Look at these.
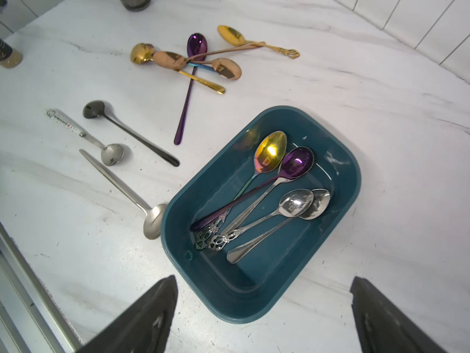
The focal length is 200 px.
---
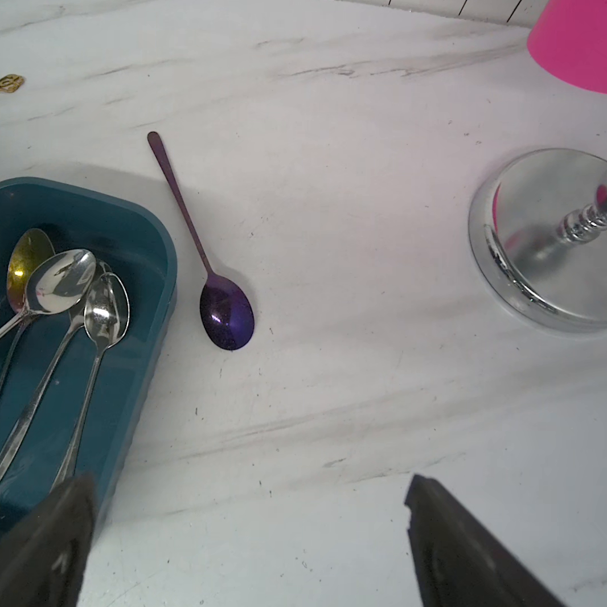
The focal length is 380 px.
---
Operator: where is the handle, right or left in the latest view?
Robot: left
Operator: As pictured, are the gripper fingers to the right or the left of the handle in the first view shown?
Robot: right
